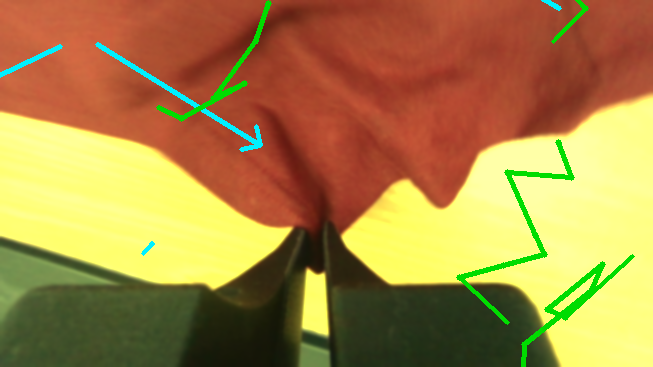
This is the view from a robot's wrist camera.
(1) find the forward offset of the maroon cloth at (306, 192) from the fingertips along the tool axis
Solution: 2.2 cm
